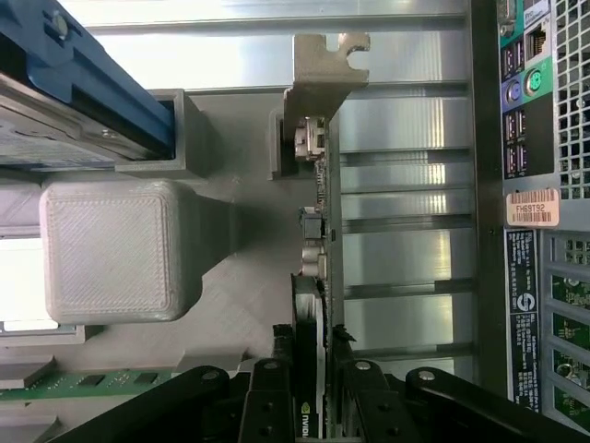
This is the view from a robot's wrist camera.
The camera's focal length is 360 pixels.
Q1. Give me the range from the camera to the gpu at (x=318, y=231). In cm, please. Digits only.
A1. 14.5

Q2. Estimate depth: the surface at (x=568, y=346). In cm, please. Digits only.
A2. 18.8

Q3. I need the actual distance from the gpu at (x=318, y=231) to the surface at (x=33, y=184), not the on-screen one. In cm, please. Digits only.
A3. 16.9

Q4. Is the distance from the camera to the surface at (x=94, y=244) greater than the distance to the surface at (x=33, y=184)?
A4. no

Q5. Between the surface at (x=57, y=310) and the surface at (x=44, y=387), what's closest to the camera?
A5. surface at (x=57, y=310)

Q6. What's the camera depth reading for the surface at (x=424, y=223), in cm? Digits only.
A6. 22.0

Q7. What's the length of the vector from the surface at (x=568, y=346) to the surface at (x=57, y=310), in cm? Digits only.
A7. 22.8

